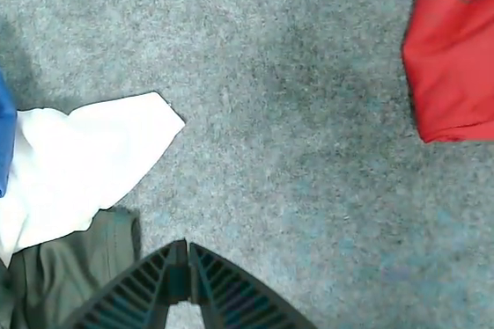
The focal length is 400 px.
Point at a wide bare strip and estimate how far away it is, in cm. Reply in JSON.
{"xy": [300, 149], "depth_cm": 25.9}
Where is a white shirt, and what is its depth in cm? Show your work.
Location: (79, 171)
Opposite edges: (17, 122), (109, 206)
Size in pixels = sqrt((109 - 17)**2 + (206 - 122)**2) = 125 px
Actual size ~ 7.8 cm
Distance = focal length * actual size / size in pixels = 400 * 7.8 / 125 = 25.0 cm
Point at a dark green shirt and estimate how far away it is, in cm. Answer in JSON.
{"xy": [45, 280], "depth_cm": 25.8}
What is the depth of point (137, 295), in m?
0.103
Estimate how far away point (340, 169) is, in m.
0.257
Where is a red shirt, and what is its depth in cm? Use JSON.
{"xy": [454, 62], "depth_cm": 21.8}
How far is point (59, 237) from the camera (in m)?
0.260
